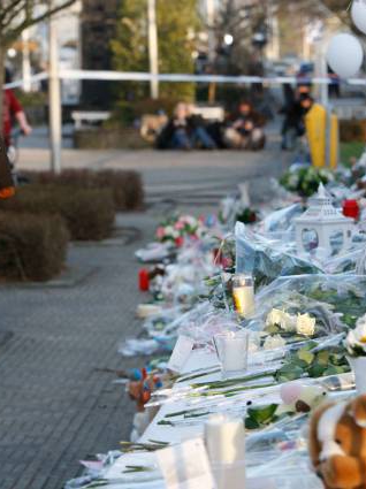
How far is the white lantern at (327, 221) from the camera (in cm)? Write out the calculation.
Endpoints: (308, 200), (347, 247)
Actual size ≈ 29.5 cm
Apparent size = √((347 - 308)² + (247 - 200)²) = 61 px
Focal length ≈ 2020 px
Depth = focal length × actual size / apparent size = 2020 × 29.5 / 61 = 976.9 cm
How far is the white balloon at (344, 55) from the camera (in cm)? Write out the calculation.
Endpoints: (345, 33), (345, 78)
Actual size ≈ 32.7 cm
Apparent size = 78 - 33 = 45 px
Depth = focal length × actual size / apparent size = 2020 × 32.7 / 45 = 1467.9 cm
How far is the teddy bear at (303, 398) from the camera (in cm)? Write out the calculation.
Endpoints: (279, 396), (326, 396)
Actual size ≈ 13.8 cm
Apparent size = 326 - 279 = 47 px
Depth = focal length × actual size / apparent size = 2020 × 13.8 / 47 = 593.1 cm
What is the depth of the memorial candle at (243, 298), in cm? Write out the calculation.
Endpoints: (242, 273), (243, 317)
Actual size ≈ 16.9 cm
Apparent size = √((243 - 242)² + (317 - 273)²) = 44 px
Depth = focal length × actual size / apparent size = 2020 × 16.9 / 44 = 775.9 cm
